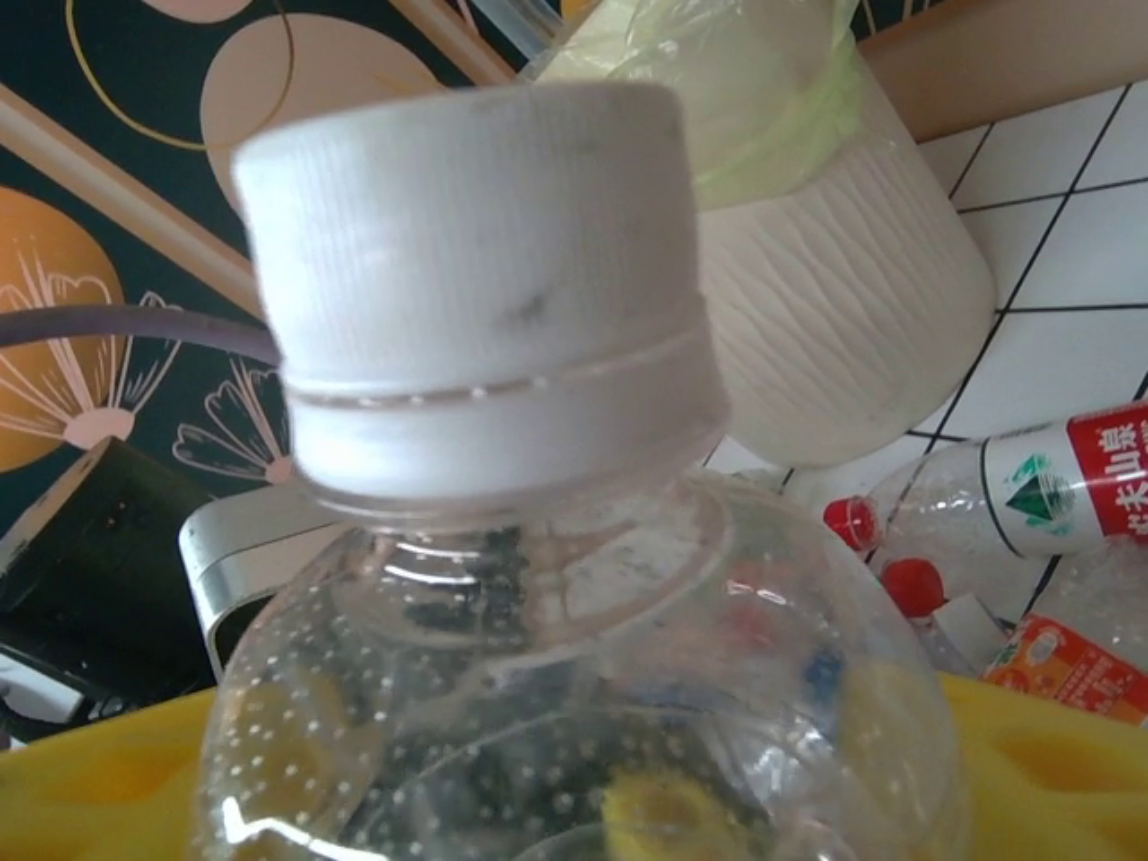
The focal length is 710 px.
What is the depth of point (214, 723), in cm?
7.2
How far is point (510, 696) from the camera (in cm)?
6.7
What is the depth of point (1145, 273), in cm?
40.5
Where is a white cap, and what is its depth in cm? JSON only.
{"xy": [476, 255], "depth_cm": 6.2}
